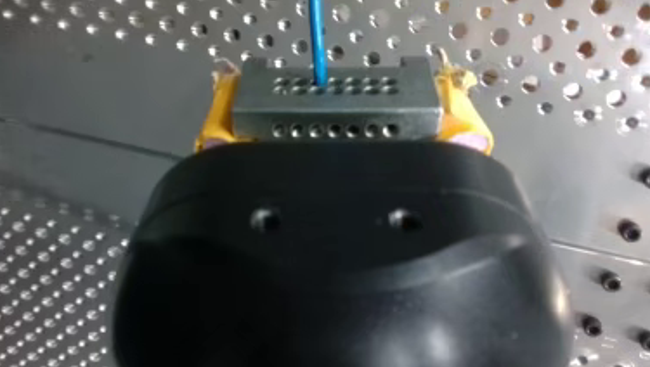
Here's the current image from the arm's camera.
which is nearer, the grey connector at (x=337, y=120) or the point at (x=579, y=7)
The grey connector at (x=337, y=120).
What's the distance to the table at (x=559, y=51) from the camera position? Roughly is fine.
253 mm.
The point at (x=305, y=35) — depth? Roughly is fine.
281 mm.
